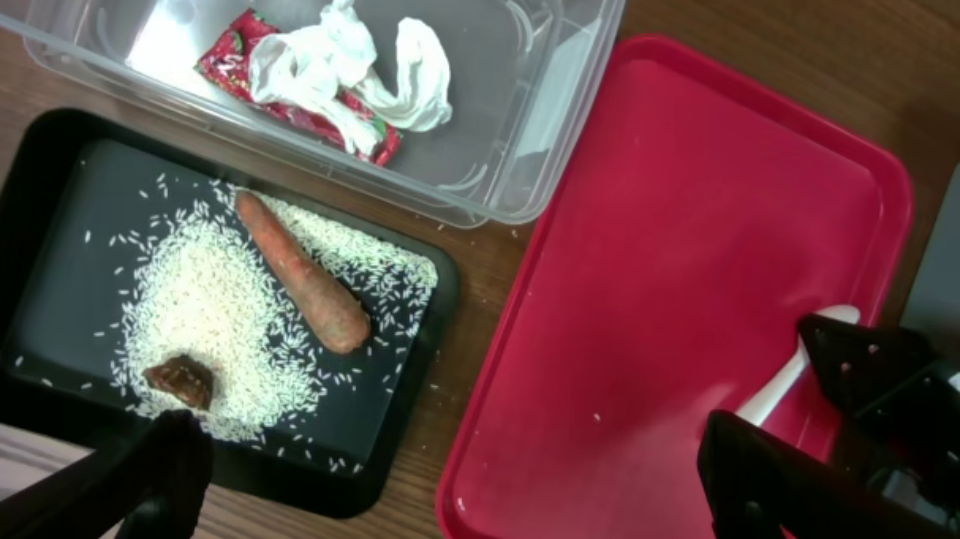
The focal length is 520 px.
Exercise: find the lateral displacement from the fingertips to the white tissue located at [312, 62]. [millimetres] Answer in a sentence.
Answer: The horizontal offset in the image from the tool tip to the white tissue located at [312, 62] is 89 mm to the left.
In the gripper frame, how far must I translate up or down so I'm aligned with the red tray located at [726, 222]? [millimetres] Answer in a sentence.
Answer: In the gripper's frame, the vertical correction needed to align with the red tray located at [726, 222] is 81 mm down.
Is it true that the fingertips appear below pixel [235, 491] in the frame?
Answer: No.
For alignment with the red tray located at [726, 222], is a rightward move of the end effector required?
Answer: Yes.
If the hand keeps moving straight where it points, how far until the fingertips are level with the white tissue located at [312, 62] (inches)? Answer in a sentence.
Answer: Only counting the approach direction, the white tissue located at [312, 62] is forward of the fingertip plane by 10.6 in.
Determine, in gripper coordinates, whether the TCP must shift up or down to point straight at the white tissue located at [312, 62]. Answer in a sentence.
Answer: In the tool frame, pointing straight at the white tissue located at [312, 62] requires the gripper to move up.
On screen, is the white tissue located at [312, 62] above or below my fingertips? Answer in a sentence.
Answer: In the picture, the white tissue located at [312, 62] is above the fingertips.
